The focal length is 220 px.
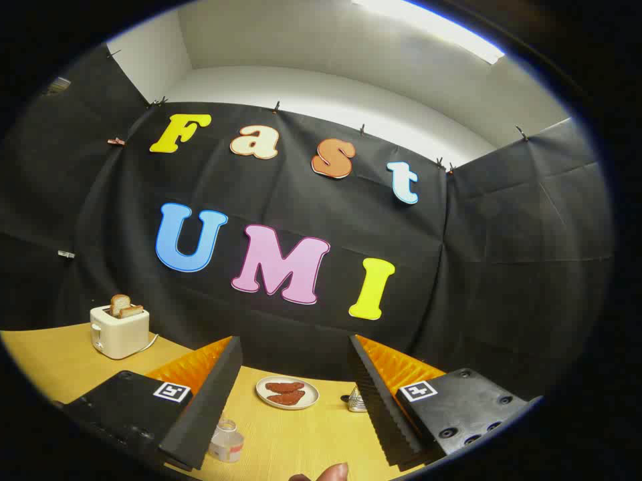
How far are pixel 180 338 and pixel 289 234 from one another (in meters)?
0.691

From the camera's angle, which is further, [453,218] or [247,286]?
[453,218]

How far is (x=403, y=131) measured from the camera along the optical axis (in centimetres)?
133.5

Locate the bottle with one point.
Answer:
[227, 441]

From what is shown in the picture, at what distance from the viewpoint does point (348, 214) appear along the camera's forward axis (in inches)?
36.09

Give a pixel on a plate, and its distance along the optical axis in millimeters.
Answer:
(287, 392), 491 millimeters

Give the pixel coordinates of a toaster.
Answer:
(118, 329)

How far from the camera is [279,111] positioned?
993mm

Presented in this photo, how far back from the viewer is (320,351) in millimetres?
776

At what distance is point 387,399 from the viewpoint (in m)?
0.067

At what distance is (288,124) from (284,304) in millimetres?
992

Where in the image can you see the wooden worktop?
(293,441)

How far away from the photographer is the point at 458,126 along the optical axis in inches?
63.68

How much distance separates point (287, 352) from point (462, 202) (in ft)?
3.807

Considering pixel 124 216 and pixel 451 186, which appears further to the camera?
pixel 451 186

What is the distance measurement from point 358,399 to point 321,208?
0.814m

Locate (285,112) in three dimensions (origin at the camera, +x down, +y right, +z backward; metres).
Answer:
(-0.815, -0.172, -1.007)

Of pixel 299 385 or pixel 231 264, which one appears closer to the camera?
pixel 299 385

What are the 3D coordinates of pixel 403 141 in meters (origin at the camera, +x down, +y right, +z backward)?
(-0.722, 0.537, -1.192)

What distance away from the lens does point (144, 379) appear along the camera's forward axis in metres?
0.053

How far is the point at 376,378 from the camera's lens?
88 millimetres
